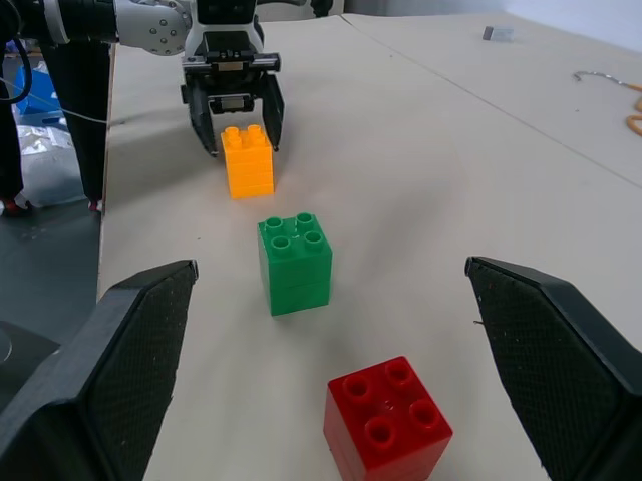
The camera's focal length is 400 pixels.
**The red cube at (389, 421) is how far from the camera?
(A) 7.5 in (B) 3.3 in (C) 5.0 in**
(C)

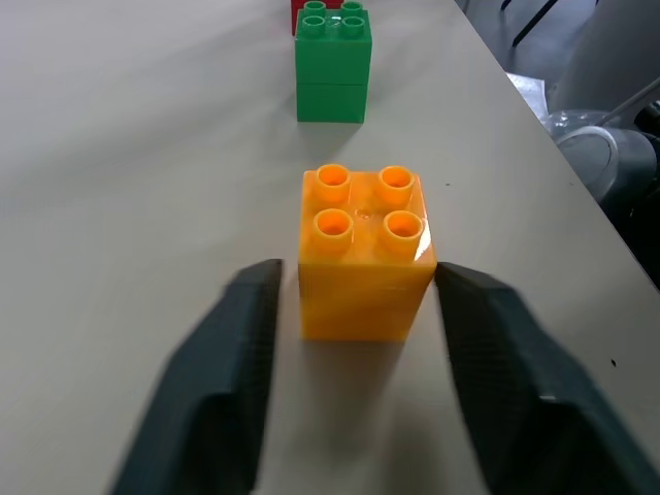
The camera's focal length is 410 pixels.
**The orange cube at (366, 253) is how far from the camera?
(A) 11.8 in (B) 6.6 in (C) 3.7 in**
(C)

